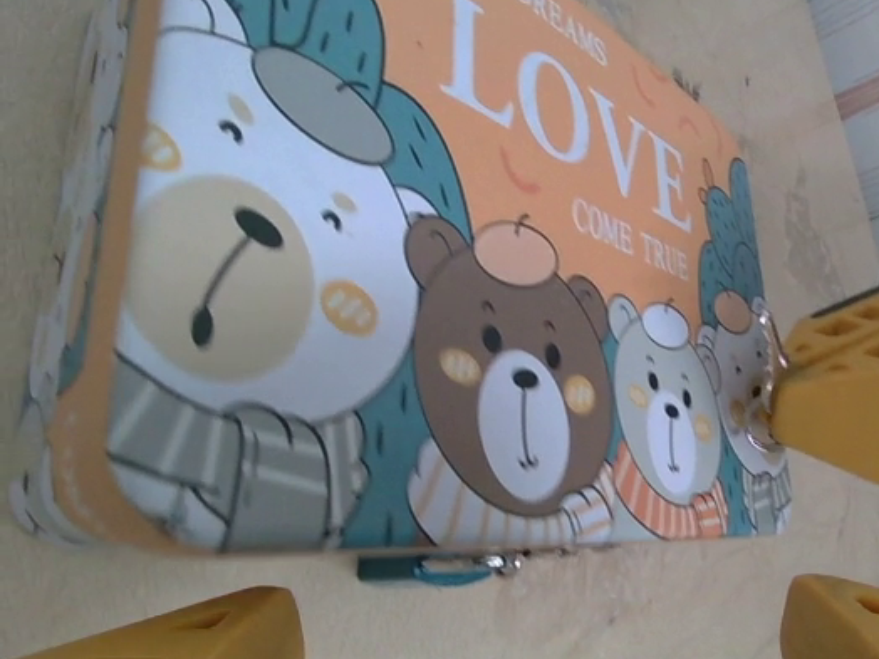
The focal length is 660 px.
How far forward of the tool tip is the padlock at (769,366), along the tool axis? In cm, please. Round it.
8 cm
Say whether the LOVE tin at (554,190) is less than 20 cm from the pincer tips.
yep
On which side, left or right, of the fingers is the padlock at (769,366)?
right
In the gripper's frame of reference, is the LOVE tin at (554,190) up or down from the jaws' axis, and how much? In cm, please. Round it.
5 cm up
